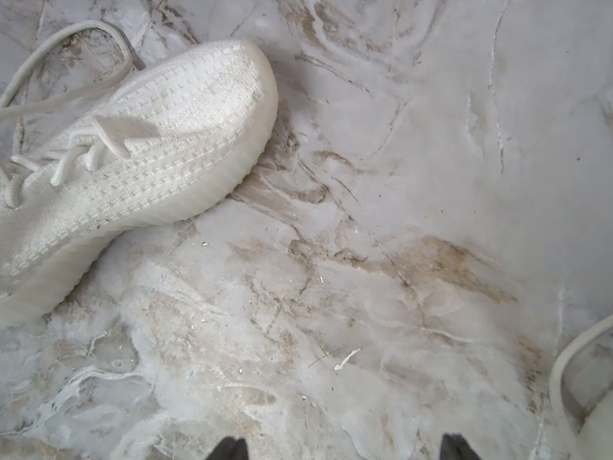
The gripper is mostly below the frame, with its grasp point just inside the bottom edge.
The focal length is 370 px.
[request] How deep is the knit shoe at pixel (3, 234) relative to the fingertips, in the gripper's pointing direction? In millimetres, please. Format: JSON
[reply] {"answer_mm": 107}
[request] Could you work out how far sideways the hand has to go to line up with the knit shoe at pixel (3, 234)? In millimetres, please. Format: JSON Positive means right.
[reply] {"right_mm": -177}
